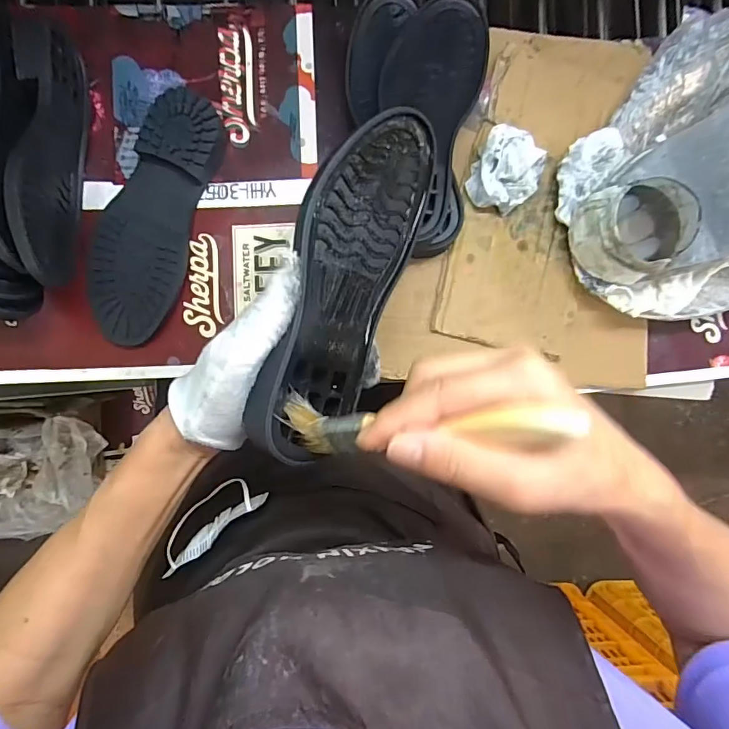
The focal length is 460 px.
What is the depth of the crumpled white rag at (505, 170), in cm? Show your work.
Edge pixels: (513, 126), (479, 209)
Actual span ≈ 7.4 cm
Span in the image = √((513 - 479)² + (209 - 126)²) = 90 px
Distance from the camera = focal length · actual span / span in the image = 460 · 7.4 / 90 = 37.8 cm
